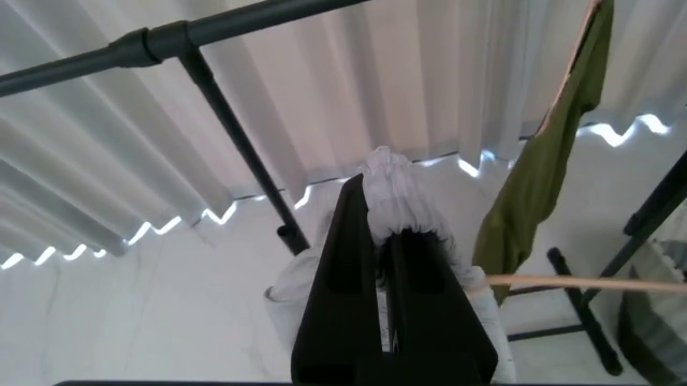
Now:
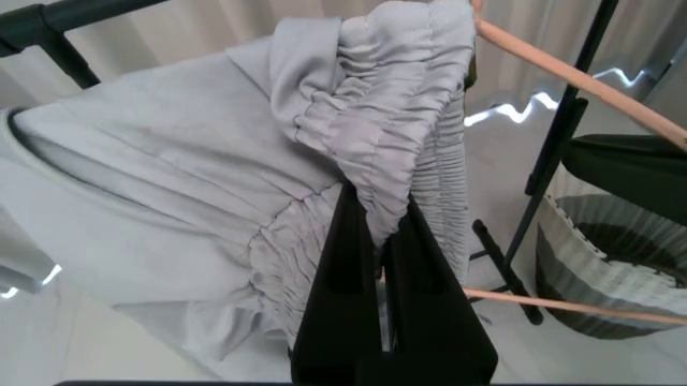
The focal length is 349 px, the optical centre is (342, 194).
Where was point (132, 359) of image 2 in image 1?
[195, 330]
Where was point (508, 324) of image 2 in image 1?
[578, 369]
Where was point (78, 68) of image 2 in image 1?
[205, 76]
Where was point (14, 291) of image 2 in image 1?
[103, 252]
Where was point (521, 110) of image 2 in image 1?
[620, 132]
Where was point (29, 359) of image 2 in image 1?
[112, 311]
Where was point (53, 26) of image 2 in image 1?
[192, 40]
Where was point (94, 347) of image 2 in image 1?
[164, 312]
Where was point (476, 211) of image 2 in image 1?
[554, 239]
